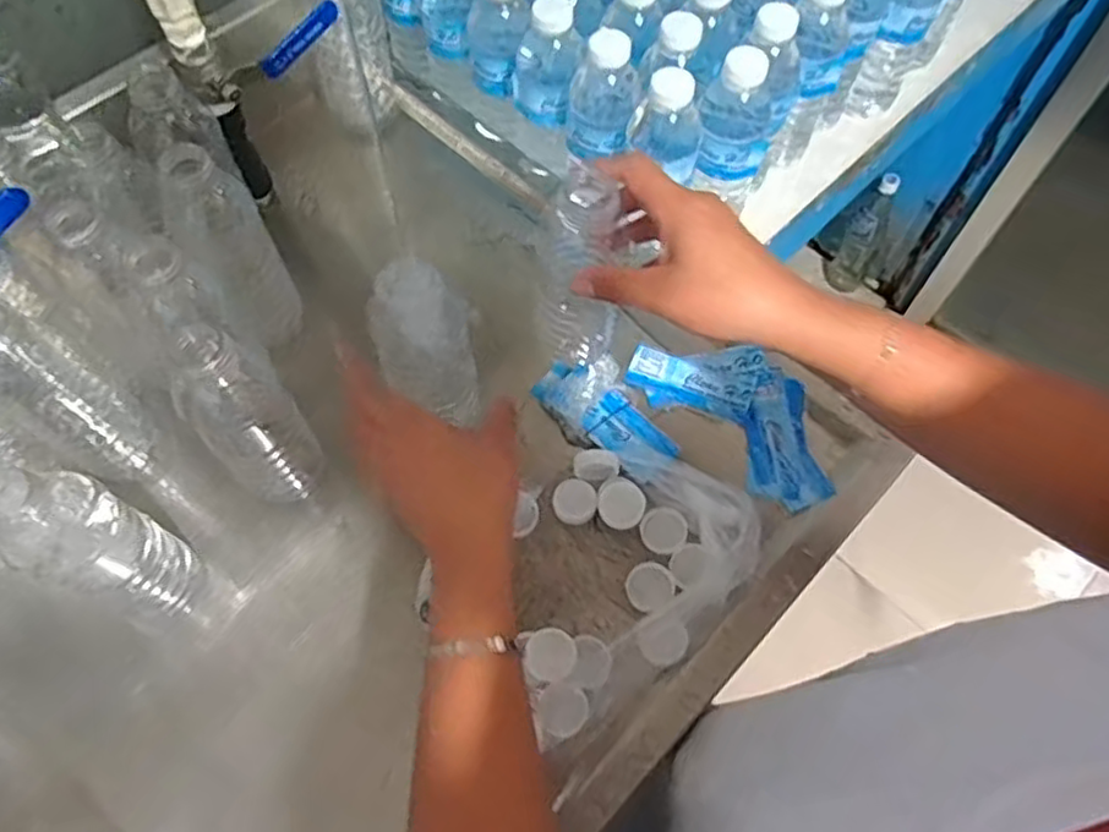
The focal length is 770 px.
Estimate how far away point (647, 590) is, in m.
0.51
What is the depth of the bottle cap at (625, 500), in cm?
53.2
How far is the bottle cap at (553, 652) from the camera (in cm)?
48.0
